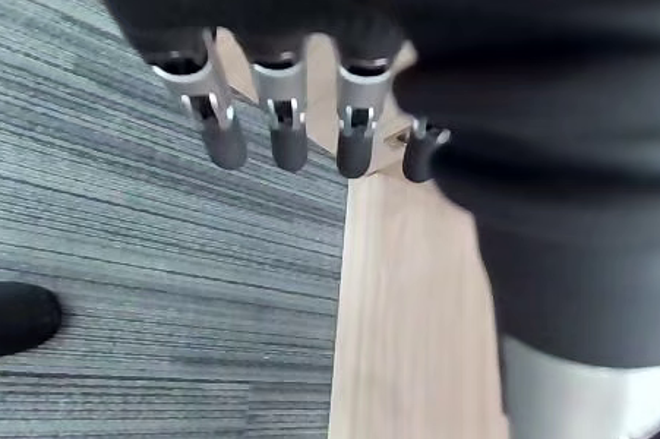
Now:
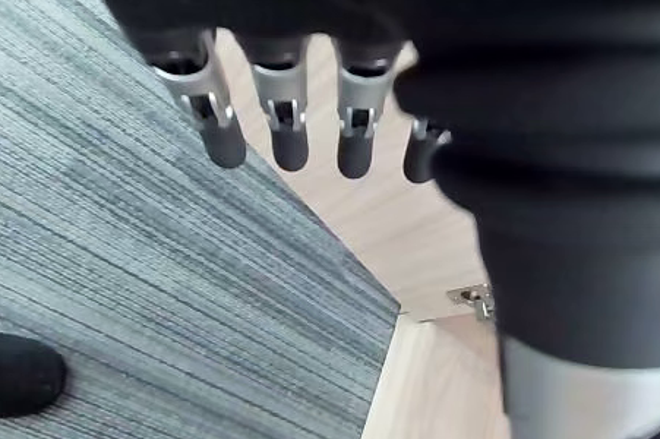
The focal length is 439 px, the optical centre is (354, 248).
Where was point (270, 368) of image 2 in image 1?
[241, 249]
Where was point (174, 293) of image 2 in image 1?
[128, 203]
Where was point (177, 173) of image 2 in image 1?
[82, 81]
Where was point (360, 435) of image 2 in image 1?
[339, 283]
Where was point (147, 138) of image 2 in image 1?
[35, 50]
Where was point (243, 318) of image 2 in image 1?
[202, 211]
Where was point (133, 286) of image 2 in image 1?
[86, 206]
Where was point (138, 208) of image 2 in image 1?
[58, 128]
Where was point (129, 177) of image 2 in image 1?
[35, 98]
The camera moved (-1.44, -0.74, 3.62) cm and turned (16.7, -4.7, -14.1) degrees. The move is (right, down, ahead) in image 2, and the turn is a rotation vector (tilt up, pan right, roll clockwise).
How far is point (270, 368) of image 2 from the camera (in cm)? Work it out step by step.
Match in image 1: (241, 249)
Lens distortion: small
Corrected for the turn = (241, 249) rotated by (-16.7, 4.7, 14.1) degrees = (263, 354)
Shift in y = 354 - 368 = -14 px
Pixels from centre = 354 - 248 = 106 px
Depth = (focal length * move down - pixels from centre * move ahead) / shift = (439 * (-0.74) - 106 * 3.62) / (-14) = (-324.86 - 383.72) / (-14) = -708.58 / (-14) = 50.6 cm
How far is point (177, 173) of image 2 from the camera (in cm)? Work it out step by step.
Match in image 1: (82, 81)
Lens distortion: small
Corrected for the turn = (82, 81) rotated by (-16.7, 4.7, 14.1) degrees = (176, 170)
Shift in y = 170 - 173 = -3 px, too small to triangulate
Depth by eye ≈ 49.2 cm
